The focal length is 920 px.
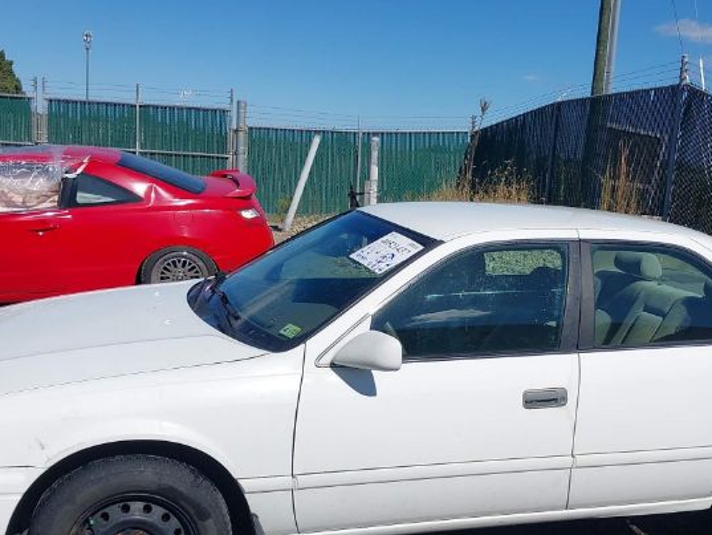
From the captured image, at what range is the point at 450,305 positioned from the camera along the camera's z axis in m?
3.68

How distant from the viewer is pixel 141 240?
8157 mm

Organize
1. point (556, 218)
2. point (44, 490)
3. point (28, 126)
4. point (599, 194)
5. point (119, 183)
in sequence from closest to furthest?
point (44, 490) < point (556, 218) < point (119, 183) < point (599, 194) < point (28, 126)

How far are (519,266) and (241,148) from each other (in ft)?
46.1

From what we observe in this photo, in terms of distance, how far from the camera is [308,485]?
340 cm

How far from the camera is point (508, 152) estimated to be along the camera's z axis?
57.7 feet

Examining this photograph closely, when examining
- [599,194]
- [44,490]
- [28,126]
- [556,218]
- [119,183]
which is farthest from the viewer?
[28,126]

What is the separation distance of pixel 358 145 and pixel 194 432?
15.8 meters

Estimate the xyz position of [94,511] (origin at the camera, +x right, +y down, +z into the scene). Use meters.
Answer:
(-0.92, 0.86, 3.27)

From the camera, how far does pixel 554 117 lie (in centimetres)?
1497

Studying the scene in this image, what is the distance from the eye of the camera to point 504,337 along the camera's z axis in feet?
12.1

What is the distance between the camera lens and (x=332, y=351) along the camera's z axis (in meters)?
3.43

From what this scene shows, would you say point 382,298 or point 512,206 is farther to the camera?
point 512,206

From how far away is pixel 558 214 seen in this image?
4235mm

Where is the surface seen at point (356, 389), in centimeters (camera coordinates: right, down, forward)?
(0, 45, 341)

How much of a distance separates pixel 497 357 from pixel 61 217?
5.43 meters

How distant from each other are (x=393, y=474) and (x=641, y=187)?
8617 millimetres

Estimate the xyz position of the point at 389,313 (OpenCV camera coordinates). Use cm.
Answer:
(13, 18, 357)

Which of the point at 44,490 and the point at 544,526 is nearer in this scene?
the point at 44,490

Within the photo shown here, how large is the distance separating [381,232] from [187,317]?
932 millimetres

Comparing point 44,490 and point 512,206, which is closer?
point 44,490

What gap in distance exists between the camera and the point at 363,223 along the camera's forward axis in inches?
174

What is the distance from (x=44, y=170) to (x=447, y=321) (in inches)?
220
